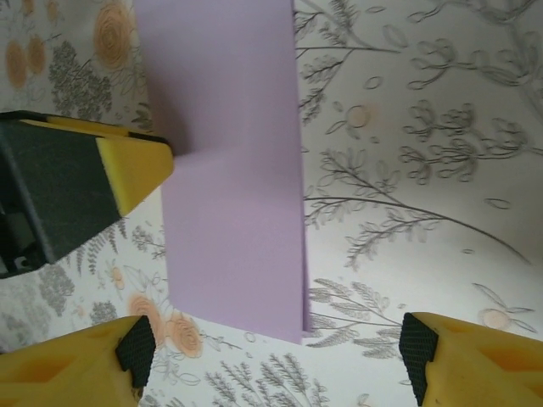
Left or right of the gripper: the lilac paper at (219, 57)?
Pretty sure it's left.
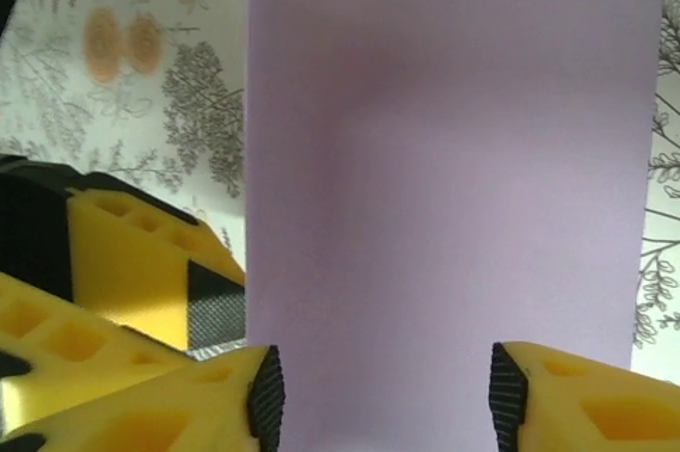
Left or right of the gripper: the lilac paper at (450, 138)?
Pretty sure it's right.
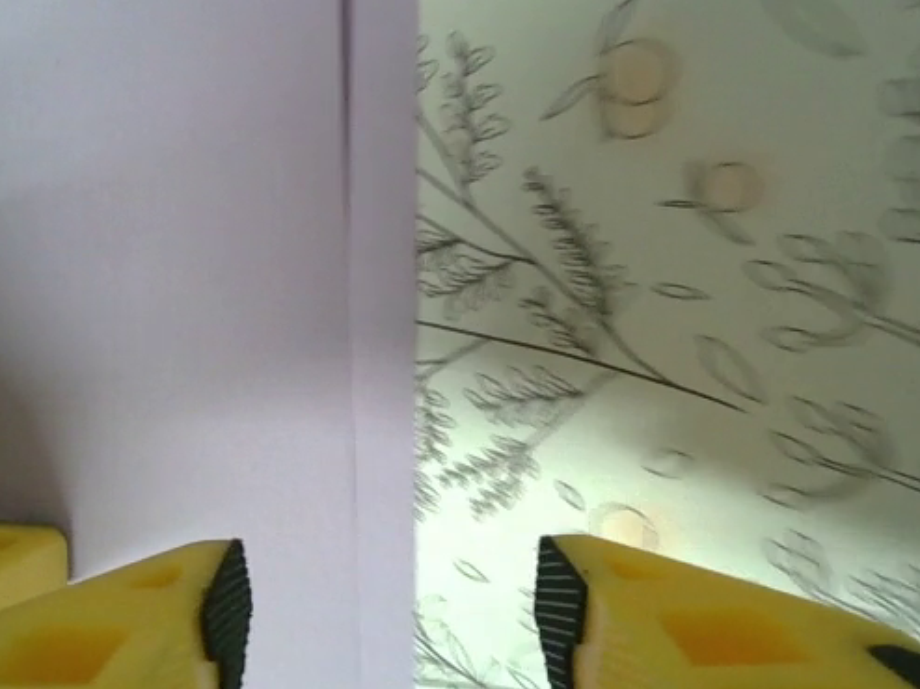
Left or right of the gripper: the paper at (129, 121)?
Pretty sure it's left.
